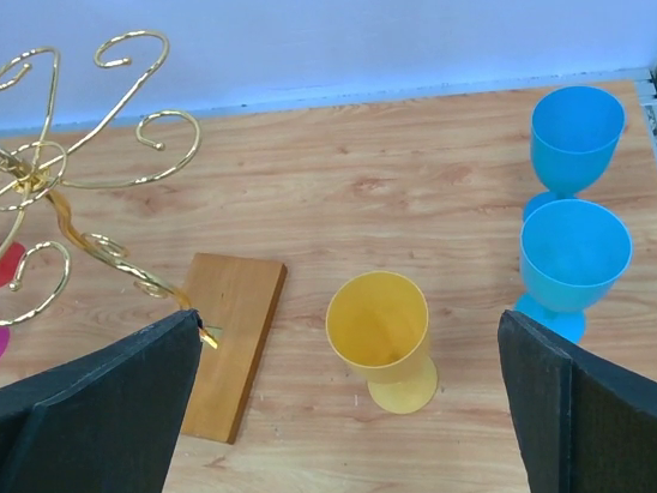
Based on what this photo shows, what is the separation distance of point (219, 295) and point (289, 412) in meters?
0.163

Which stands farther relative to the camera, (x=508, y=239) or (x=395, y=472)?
(x=508, y=239)

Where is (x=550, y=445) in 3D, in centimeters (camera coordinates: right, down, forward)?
(4.6, 4.2, 10.3)

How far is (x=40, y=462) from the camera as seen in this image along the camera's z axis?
0.265 ft

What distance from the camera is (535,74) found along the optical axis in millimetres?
721

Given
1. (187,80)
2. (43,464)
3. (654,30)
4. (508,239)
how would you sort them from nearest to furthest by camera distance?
1. (43,464)
2. (508,239)
3. (654,30)
4. (187,80)

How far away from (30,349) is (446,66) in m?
0.670

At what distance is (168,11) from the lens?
69.9 cm

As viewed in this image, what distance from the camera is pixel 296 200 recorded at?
69.3 cm

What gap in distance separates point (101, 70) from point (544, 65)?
65.0cm

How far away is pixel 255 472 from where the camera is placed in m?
0.529

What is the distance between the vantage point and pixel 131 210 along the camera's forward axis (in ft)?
2.468

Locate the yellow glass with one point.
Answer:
(383,332)

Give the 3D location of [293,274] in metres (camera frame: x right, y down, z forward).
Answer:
(-0.042, 0.034, 0.638)

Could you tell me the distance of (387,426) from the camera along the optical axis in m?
0.520

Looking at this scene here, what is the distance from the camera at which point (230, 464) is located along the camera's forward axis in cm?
53.9

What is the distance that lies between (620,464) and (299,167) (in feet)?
2.191

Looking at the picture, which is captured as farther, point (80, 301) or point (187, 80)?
point (187, 80)
